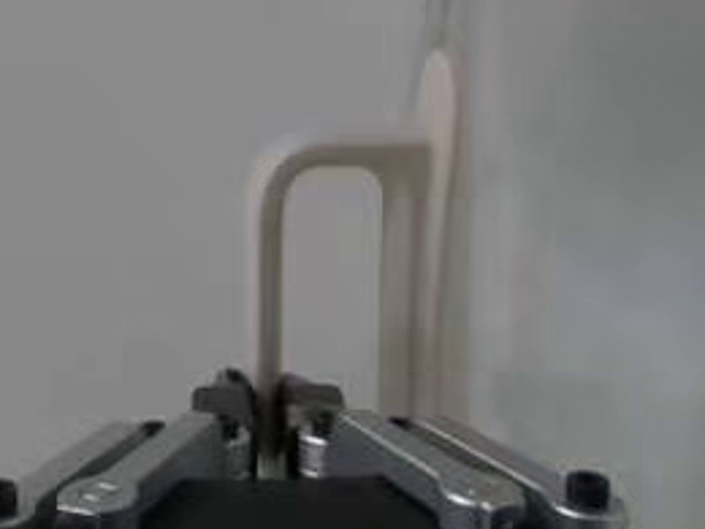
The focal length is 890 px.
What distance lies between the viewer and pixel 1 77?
536 mm

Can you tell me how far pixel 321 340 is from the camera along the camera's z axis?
1.930ft

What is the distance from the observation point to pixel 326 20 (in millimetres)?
555

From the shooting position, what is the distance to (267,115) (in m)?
0.56

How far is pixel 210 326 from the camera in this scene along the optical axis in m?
0.58

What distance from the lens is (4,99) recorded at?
54.0 centimetres

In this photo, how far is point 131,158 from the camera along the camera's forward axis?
561 mm

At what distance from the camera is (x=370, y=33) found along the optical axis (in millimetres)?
560
